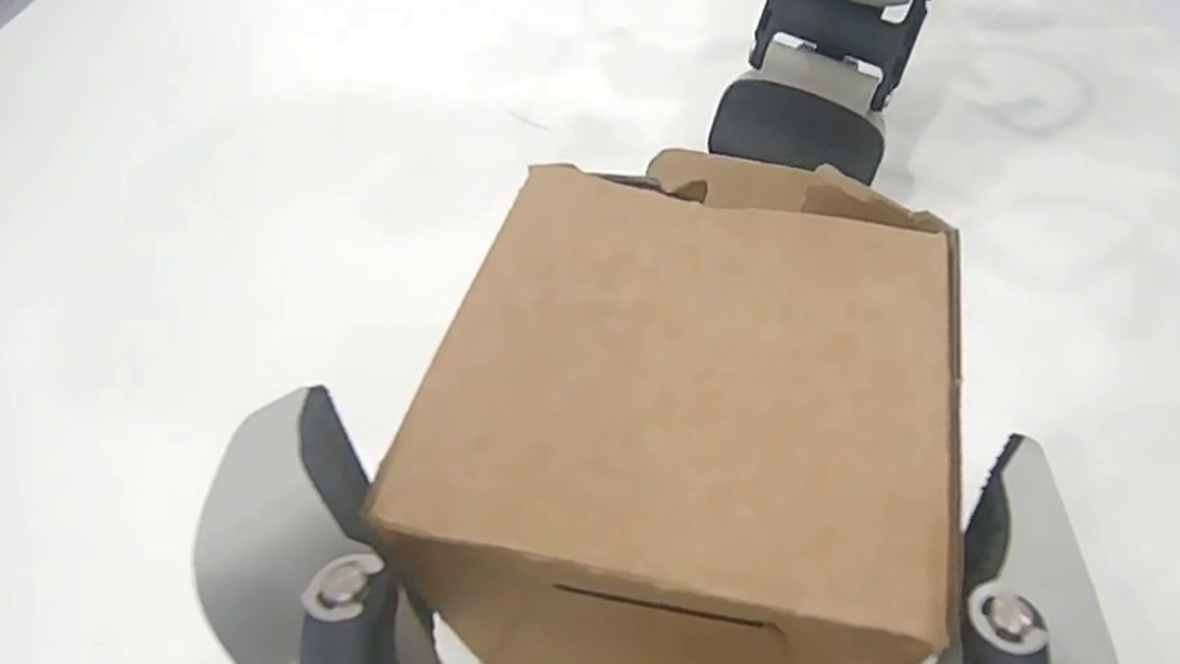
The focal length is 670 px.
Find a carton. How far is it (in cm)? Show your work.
Position in the image: (699, 428)
Edge pixels: (429, 367), (959, 484)
Size in the image = √((959 - 429)² + (484 - 367)²) = 543 px
Actual size ≈ 8.2 cm
Distance from the camera = focal length × actual size / size in the image = 670 × 8.2 / 543 = 10.1 cm
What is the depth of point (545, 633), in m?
0.118
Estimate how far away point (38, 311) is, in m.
0.212
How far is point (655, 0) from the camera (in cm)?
32.9
